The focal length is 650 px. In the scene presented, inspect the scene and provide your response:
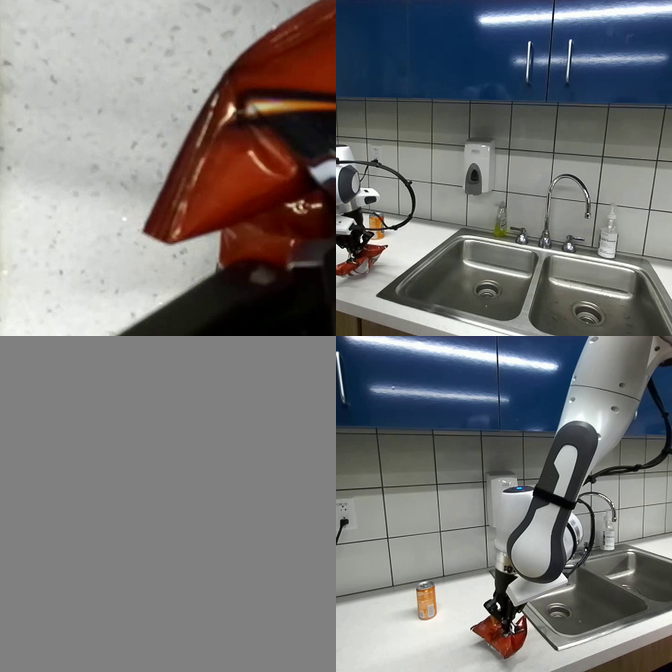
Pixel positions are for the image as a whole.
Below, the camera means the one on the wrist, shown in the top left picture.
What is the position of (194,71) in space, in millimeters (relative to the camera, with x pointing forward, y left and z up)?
(222, -9, 33)

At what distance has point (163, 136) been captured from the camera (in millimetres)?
237

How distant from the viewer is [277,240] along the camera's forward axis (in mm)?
153

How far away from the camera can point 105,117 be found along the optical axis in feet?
0.769

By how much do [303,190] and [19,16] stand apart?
120 mm

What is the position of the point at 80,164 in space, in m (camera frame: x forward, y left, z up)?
(0.245, 0.032, 0.001)

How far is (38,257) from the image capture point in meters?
0.271

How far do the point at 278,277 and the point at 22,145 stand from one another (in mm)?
146

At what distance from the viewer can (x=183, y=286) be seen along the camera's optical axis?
27.4 centimetres

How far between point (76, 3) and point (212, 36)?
0.045 m

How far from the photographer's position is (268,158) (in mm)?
142

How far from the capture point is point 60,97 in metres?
0.232

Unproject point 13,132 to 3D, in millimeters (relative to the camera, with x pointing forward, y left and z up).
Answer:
(241, 55, 13)

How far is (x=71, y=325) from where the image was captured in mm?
290

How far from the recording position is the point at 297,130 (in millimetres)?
139
